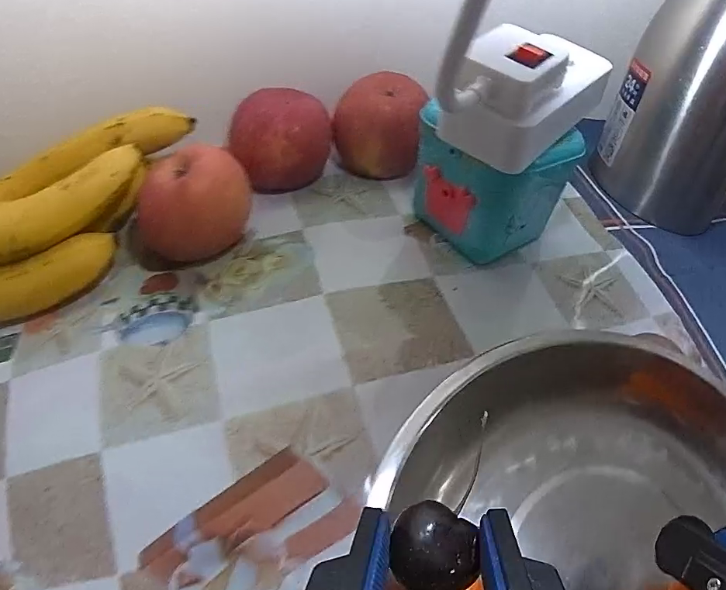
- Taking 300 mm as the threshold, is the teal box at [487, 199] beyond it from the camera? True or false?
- False
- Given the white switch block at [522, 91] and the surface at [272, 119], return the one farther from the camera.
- The surface at [272, 119]
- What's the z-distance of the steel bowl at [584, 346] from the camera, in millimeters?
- 215 mm
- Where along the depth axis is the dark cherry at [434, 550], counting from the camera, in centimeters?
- 10.5 cm
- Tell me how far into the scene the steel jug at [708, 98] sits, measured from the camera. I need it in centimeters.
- 26.6 cm
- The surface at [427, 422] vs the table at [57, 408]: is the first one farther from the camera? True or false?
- False
